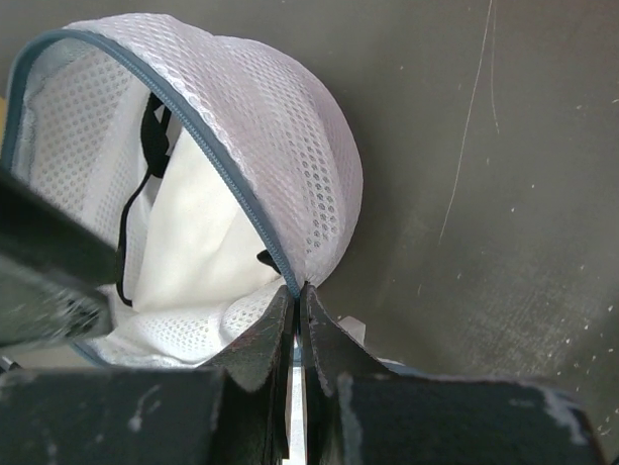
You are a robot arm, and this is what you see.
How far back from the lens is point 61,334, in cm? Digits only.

11.6

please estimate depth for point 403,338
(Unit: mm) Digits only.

244

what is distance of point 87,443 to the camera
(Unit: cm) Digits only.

3.0

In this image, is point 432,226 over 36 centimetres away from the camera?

nope

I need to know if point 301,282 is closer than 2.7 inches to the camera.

nope

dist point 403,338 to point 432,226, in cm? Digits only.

7.1

